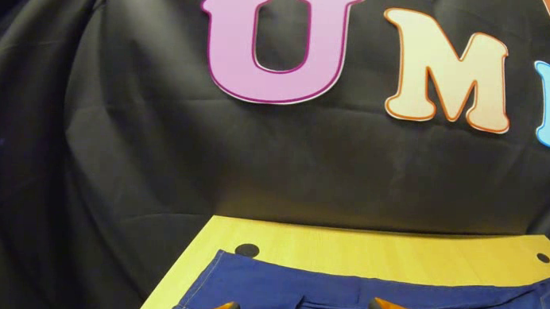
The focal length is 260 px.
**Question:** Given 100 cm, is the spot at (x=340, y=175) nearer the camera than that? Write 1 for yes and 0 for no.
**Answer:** 1

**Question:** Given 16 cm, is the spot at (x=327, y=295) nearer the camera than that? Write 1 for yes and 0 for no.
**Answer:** 0

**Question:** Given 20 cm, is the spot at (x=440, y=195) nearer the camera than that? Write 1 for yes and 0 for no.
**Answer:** 0

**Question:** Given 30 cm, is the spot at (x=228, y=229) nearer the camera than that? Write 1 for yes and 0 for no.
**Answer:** 0

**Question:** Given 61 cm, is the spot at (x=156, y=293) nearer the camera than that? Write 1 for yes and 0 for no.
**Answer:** 1

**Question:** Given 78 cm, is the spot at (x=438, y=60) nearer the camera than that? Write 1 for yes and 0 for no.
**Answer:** 1

